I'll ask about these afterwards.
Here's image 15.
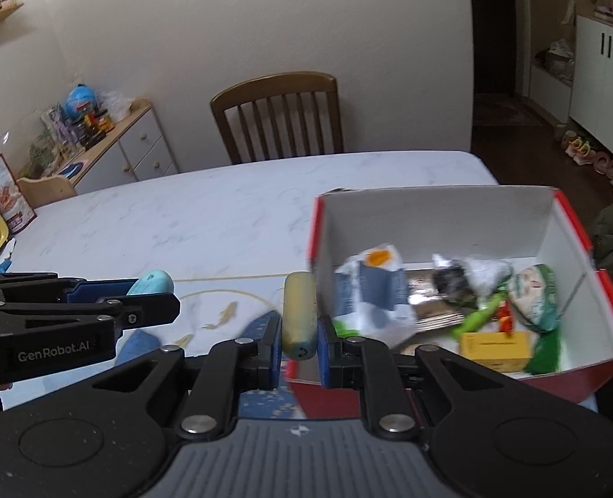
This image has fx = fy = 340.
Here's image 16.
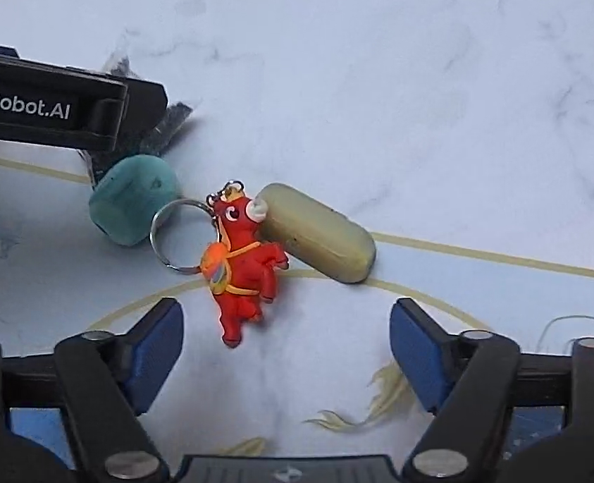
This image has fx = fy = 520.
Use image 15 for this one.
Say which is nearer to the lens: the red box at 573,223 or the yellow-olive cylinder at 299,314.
The yellow-olive cylinder
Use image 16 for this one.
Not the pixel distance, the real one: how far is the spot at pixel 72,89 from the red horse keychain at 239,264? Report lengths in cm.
8.7 centimetres
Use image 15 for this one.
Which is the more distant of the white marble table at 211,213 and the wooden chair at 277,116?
The wooden chair
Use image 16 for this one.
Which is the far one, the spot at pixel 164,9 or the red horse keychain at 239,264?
The spot at pixel 164,9
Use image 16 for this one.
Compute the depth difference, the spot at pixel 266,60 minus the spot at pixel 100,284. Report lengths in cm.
5.6 centimetres
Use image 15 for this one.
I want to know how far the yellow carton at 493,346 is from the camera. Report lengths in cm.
26.9 centimetres
